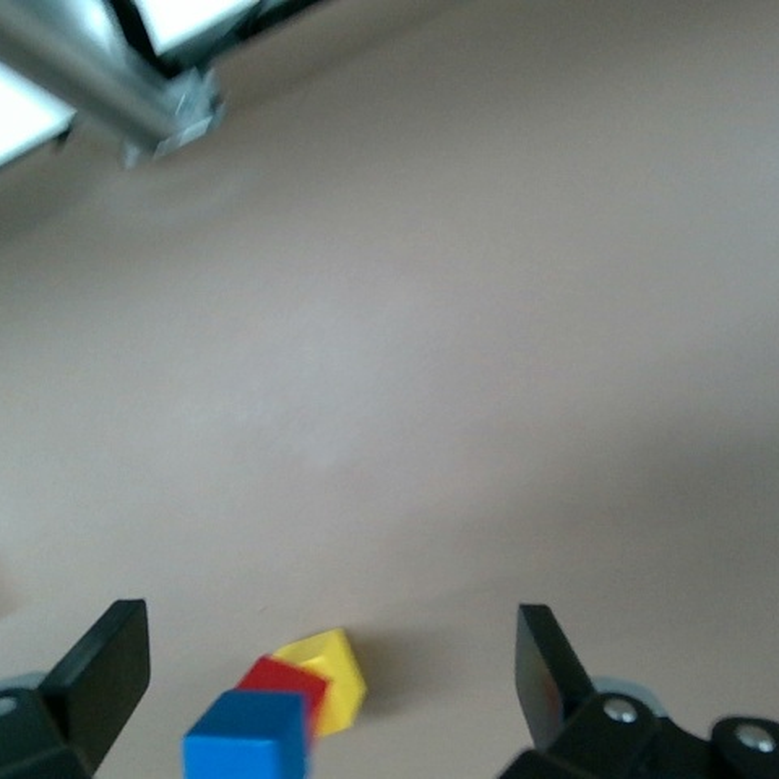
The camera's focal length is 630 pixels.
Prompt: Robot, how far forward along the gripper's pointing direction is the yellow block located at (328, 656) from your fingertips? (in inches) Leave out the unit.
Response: 9.3

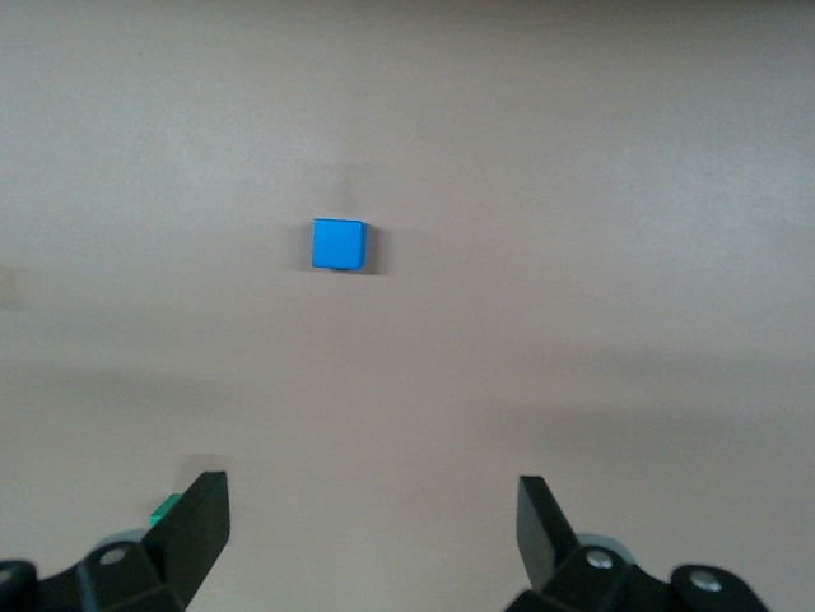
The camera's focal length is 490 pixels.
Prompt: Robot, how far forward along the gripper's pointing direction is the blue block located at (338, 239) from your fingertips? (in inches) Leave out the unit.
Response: 13.5

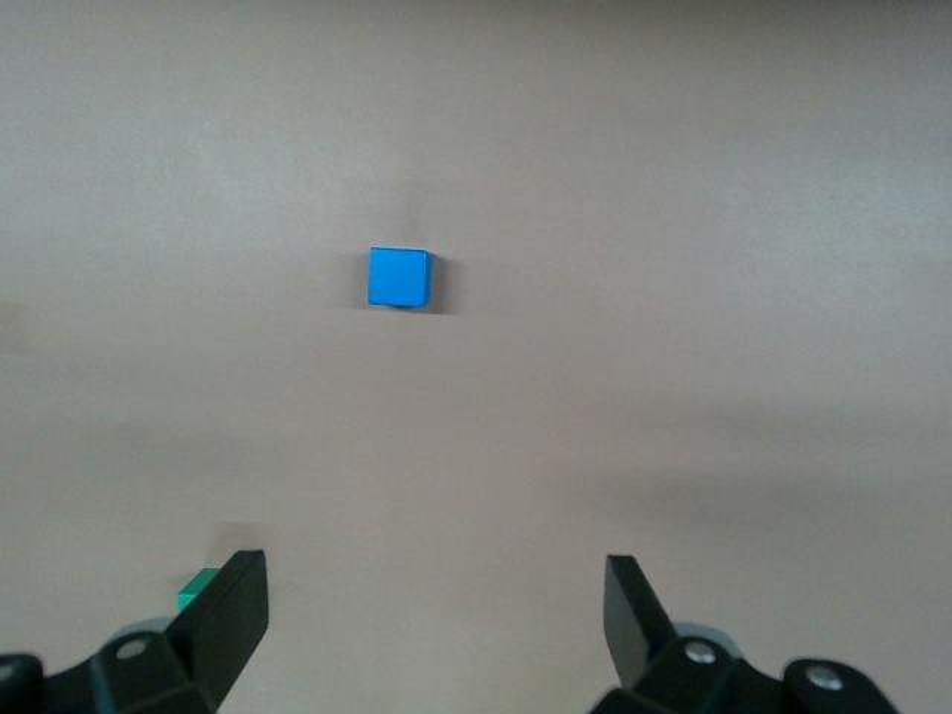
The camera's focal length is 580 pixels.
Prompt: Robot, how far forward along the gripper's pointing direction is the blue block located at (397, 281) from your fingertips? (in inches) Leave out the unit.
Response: 13.4

